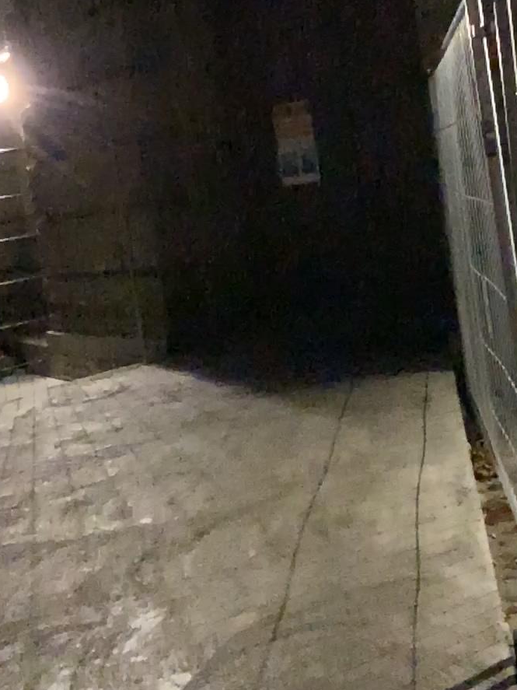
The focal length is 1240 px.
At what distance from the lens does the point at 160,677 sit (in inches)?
144

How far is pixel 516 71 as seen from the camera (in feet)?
10.7

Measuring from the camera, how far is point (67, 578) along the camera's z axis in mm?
4585

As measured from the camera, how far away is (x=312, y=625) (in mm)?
3846

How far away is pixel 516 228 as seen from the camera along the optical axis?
11.2 ft

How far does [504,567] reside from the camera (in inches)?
158
